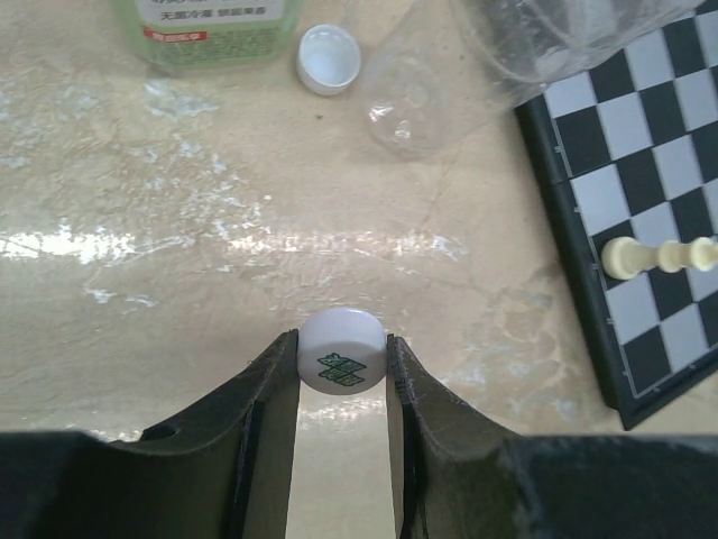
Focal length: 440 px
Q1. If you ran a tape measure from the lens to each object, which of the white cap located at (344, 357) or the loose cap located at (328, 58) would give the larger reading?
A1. The loose cap

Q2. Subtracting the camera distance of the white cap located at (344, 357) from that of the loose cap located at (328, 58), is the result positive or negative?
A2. Positive

